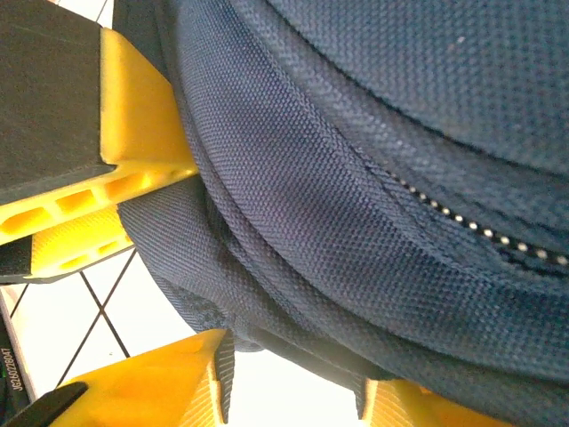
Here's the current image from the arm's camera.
### Which has the larger distance to the camera, pixel (x=308, y=373) or pixel (x=53, y=104)? Format: JSON
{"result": "pixel (x=308, y=373)"}

### Can you tell how far pixel (x=107, y=331) is from the camera? Give it in centimeters. Format: JSON
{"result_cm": 23.3}

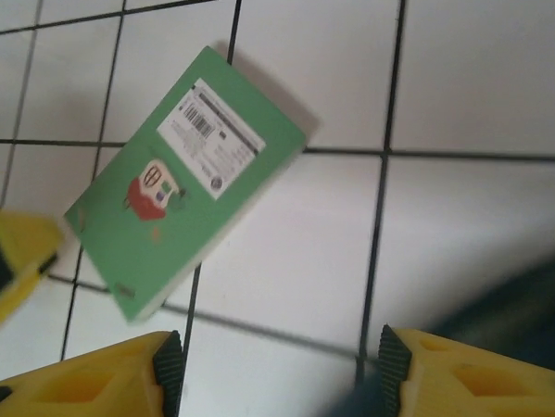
### Which has the larger distance to the camera, pixel (x=447, y=370) or pixel (x=91, y=43)? Format: JSON
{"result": "pixel (x=91, y=43)"}

### Can you tell how far pixel (x=284, y=198) is from the camera? Give it in centimeters. Format: JSON
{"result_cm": 20.1}

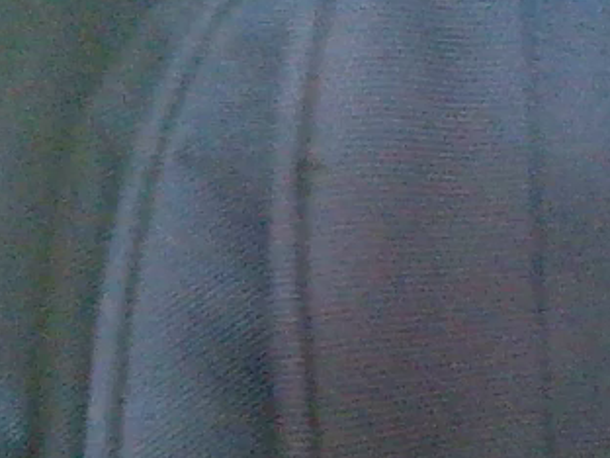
### Can you tell how far pixel (x=329, y=134) is from the camera? Give it in centimeters. Format: JSON
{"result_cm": 9.1}

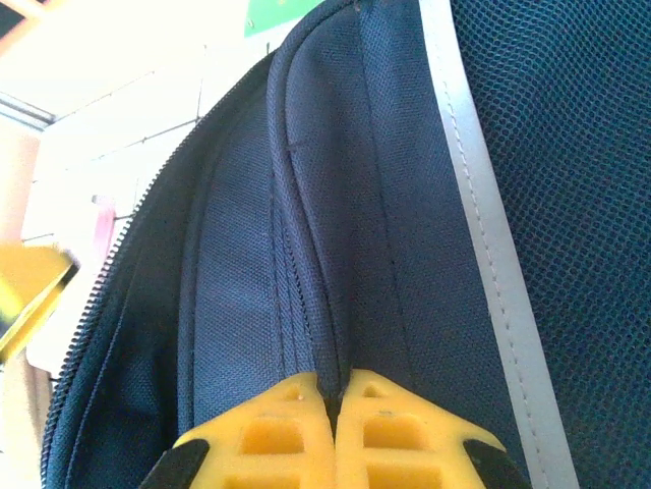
### Can you tell how far pixel (x=390, y=54) is from the camera? Give it in centimeters. Format: JSON
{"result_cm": 12.3}

